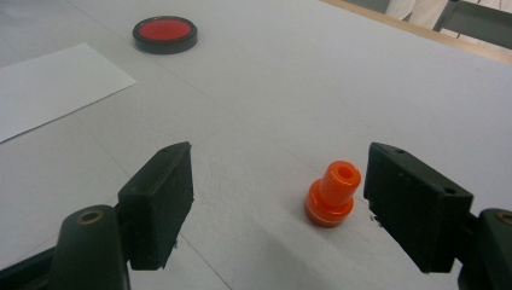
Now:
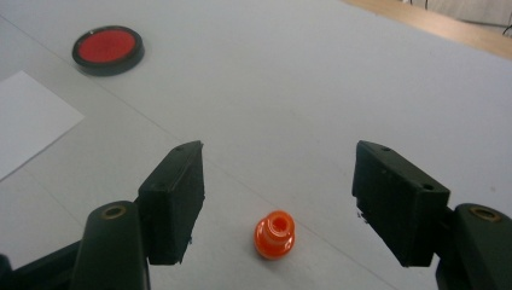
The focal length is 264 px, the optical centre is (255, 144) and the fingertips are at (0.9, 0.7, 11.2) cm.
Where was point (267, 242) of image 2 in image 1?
[325, 199]
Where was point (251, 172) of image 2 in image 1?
[300, 144]
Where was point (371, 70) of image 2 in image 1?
[418, 76]
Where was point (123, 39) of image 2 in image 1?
[181, 27]
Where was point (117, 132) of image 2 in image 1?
[166, 97]
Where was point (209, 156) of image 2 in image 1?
[256, 125]
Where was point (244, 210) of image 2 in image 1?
[293, 177]
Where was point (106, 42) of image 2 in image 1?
[165, 27]
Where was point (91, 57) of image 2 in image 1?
[149, 35]
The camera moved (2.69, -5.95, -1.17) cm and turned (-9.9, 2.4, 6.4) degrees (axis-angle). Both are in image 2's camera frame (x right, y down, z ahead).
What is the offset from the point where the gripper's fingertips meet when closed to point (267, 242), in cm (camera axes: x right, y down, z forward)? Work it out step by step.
In image 1: (325, 199)
Lens distortion: small
Corrected for the turn = (325, 199) rotated by (9.9, -2.4, -6.4) degrees = (315, 145)
Shift in y = 145 − 242 = -97 px
Pixels from centre = 145 − 144 = 1 px
Depth = (focal length × move down − pixels from centre × move ahead) ÷ shift = (264 × (-5.95) − 1 × (-1.17)) ÷ (-97) = (-1570.8 − (-1.17)) ÷ (-97) = -1569.63 ÷ (-97) = 16.2 cm
Right of the camera = (x − centre x) × depth ÷ focal length = (267 − 255) × 16.2 ÷ 264 = 0.7 cm
Down from the camera = (y − centre y) × depth ÷ focal length = (242 − 144) × 16.2 ÷ 264 = 6.0 cm
From the fingertips = (right, down, depth) − fingertips = (0.7, 6.0, 16.2) − (0.9, 0.7, 11.2) = (-0.2, 5.3, 5.0) cm
Would closing now pinch that exact spot? no
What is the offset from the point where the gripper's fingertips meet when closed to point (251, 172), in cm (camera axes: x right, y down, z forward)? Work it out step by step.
In image 1: (300, 144)
Lens distortion: small
Corrected for the turn = (300, 144) rotated by (9.9, -2.4, -6.4) degrees = (286, 94)
Shift in y = 94 − 172 = -78 px
Pixels from centre = 94 − 144 = -50 px
Depth = (focal length × move down − pixels from centre × move ahead) ÷ shift = (264 × (-5.95) − (-50) × (-1.17)) ÷ (-78) = (-1570.8 − 58.5) ÷ (-78) = -1629.3 ÷ (-78) = 20.9 cm
Right of the camera = (x − centre x) × depth ÷ focal length = (251 − 255) × 20.9 ÷ 264 = -0.3 cm
Down from the camera = (y − centre y) × depth ÷ focal length = (172 − 144) × 20.9 ÷ 264 = 2.2 cm
From the fingertips = (right, down, depth) − fingertips = (-0.3, 2.2, 20.9) − (0.9, 0.7, 11.2) = (-1.2, 1.5, 9.7) cm
Would closing now pinch that exact spot? no
